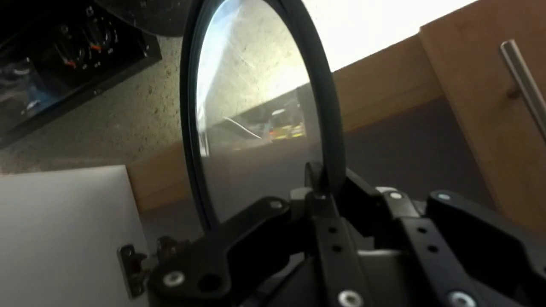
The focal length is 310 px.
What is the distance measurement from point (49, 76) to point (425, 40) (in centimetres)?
74.6

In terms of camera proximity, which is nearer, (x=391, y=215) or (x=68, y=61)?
(x=391, y=215)

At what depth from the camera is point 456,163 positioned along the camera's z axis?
1.145ft

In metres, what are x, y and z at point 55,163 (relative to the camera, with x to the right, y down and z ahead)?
(-0.585, 0.024, 0.834)

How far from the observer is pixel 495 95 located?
10.64 inches

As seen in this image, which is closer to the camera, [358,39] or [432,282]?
[432,282]

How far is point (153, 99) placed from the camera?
747mm

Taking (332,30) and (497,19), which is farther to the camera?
(332,30)

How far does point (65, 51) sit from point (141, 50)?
175 millimetres

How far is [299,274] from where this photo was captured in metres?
0.089

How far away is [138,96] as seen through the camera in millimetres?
757

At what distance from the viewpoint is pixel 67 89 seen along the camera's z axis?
674 millimetres

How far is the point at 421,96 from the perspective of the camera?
0.305 m

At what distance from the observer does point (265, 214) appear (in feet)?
0.373

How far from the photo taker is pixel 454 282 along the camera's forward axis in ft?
0.244

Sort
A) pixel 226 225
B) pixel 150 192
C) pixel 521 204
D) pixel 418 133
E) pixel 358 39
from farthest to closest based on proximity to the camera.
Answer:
pixel 358 39 > pixel 150 192 > pixel 418 133 > pixel 521 204 > pixel 226 225

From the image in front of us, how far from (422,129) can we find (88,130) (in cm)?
78.4

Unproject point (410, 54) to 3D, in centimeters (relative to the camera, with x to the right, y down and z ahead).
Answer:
(13.3, -9.8, 30.7)

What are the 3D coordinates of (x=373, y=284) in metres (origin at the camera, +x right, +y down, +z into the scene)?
(0.026, 0.035, 0.083)

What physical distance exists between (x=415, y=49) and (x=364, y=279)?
289mm

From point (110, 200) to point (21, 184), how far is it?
0.305ft

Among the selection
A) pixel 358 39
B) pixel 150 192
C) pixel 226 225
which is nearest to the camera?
pixel 226 225

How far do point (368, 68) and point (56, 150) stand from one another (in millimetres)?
851
